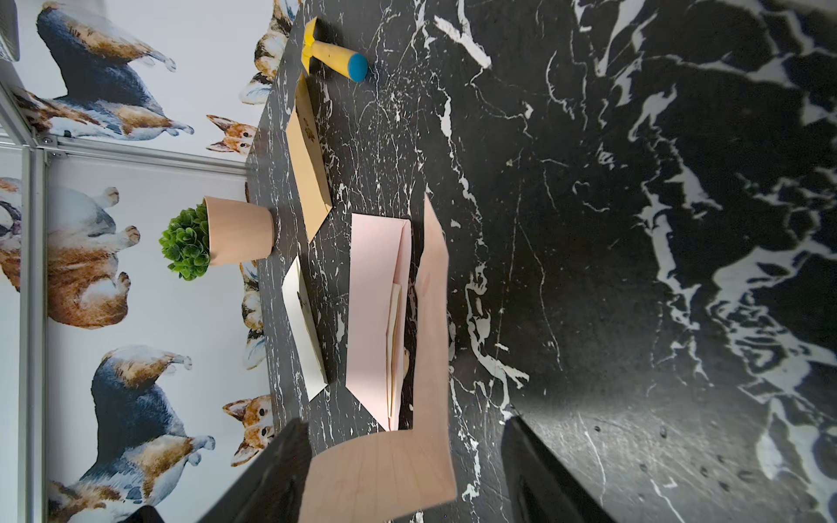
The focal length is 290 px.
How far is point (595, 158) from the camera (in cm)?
15.7
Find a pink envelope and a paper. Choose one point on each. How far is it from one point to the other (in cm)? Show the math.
Pink envelope: pixel (382, 242), depth ≈ 31.5 cm
Paper: pixel (303, 324), depth ≈ 51.0 cm
Offset in the image plane ≈ 19.3 cm
Depth offset = 51.0 - 31.5 = 19.5 cm
Straight-line distance = √(offset in the image plane² + depth offset²) = √(19.3² + 19.5²) = 27.4 cm
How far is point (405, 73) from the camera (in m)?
0.275
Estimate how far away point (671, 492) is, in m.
0.140
